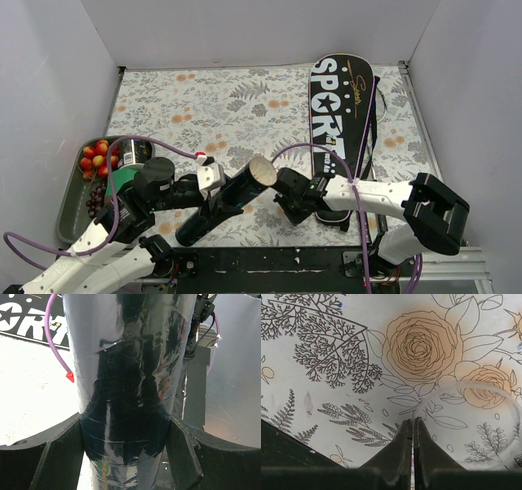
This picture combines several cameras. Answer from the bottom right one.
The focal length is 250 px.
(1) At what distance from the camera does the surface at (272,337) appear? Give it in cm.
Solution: ~13.9 centimetres.
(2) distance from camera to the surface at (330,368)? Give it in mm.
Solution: ~143 millimetres.
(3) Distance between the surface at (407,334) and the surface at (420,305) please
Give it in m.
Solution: ~0.016 metres.
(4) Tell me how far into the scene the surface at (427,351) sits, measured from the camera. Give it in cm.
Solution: ~12.7 centimetres.
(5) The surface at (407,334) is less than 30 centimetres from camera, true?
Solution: Yes.
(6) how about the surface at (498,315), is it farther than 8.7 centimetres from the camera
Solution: Yes.
